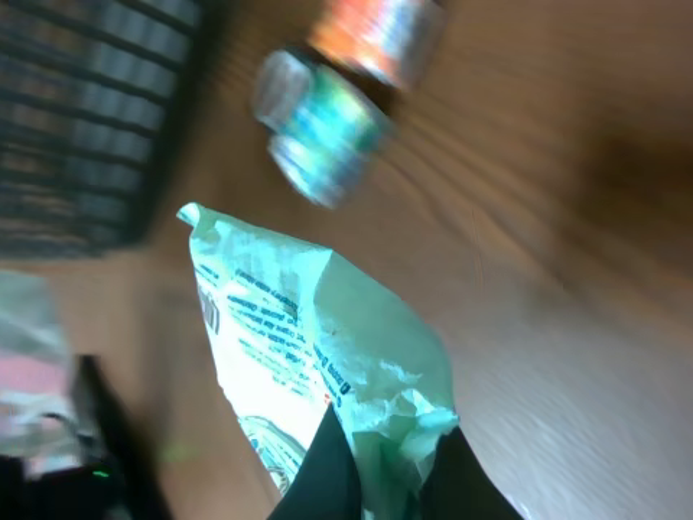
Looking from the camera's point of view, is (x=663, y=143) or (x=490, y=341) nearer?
(x=663, y=143)

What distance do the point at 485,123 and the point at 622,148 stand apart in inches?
2.96

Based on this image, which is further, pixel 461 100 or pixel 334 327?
pixel 461 100

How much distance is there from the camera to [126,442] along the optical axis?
53.2 cm

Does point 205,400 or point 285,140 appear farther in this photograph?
point 205,400

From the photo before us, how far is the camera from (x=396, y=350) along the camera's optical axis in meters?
0.089

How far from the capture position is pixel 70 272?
2.445 feet

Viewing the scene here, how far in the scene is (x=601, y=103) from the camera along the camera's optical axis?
0.213 m

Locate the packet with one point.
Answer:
(301,354)

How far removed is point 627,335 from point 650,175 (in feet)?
0.233

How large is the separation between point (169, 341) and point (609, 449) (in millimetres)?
419

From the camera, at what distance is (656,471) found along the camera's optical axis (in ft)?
0.604

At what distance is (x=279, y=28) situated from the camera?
1.348ft

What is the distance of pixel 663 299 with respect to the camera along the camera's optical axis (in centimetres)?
18.8

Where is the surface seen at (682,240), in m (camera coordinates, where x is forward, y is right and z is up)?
(0.185, 0.140, 0.008)

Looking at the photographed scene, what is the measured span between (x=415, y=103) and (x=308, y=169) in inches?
3.24

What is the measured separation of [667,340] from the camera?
0.185 metres

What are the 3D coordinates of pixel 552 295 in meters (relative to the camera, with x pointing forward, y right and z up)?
(0.221, 0.100, -0.017)
